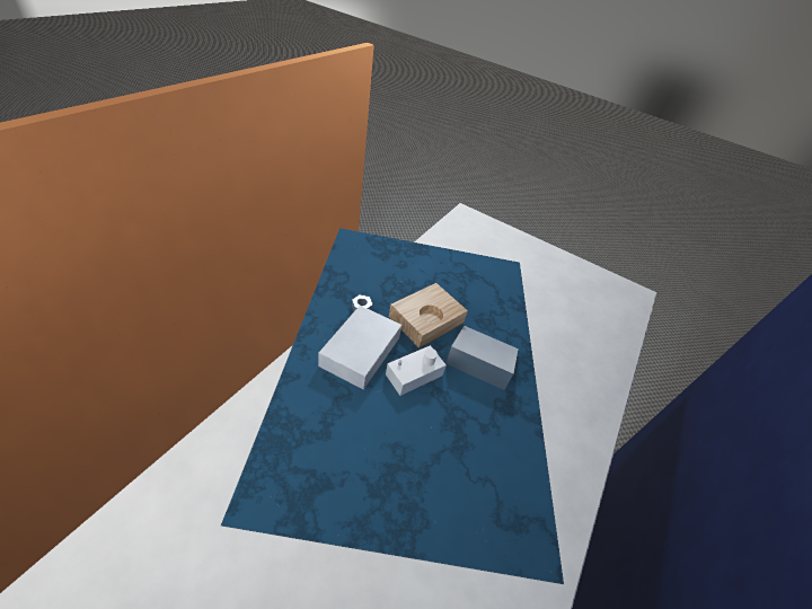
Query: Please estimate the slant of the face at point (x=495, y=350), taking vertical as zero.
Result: 65 degrees
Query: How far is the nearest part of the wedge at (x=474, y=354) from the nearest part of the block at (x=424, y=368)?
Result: 20 millimeters
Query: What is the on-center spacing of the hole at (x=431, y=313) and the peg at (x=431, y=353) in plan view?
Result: 102 millimeters
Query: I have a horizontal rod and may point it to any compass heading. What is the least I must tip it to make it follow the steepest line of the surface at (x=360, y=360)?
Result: 0 degrees
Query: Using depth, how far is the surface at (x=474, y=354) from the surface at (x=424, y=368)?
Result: 85 millimeters
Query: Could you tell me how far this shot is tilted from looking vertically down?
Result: 46 degrees
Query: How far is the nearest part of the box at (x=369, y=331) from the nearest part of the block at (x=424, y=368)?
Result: 15 millimeters
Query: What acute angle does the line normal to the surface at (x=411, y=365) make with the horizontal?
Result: 90 degrees
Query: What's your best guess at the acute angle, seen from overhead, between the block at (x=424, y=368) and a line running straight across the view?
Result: 33 degrees
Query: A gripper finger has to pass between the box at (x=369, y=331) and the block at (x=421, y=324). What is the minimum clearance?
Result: 16 millimeters
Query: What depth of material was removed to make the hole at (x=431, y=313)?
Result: 12 millimeters
